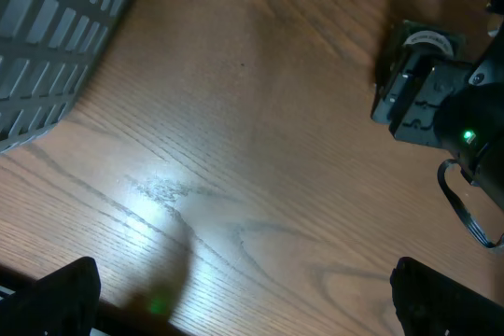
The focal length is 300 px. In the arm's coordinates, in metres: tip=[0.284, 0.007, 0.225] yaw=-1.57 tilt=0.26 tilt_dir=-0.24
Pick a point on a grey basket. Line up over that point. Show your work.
Grey basket: pixel (23, 45)
Where the gripper would land: (228, 155)
Offset right in the picture ≈ -0.110 m
Offset up in the picture ≈ 0.083 m
Picture right, in the arm's axes = (cos(yaw), sin(yaw)) = (cos(-1.57), sin(-1.57)) = (0.001, -1.000)
Picture up, in the arm's axes = (-sin(yaw), cos(yaw)) = (1.000, 0.001)
Move = offset right × picture right + offset up × picture up = -0.110 × (0.001, -1.000) + 0.083 × (1.000, 0.001) = (0.083, 0.110) m
New position = tip + move = (0.284, 0.007) + (0.083, 0.110) = (0.367, 0.117) m
Length of the move = √(0.083² + 0.110²) = 0.138 m
Lined up before moving (within 0.02 m)? 0.138 ≥ 0.02, so no
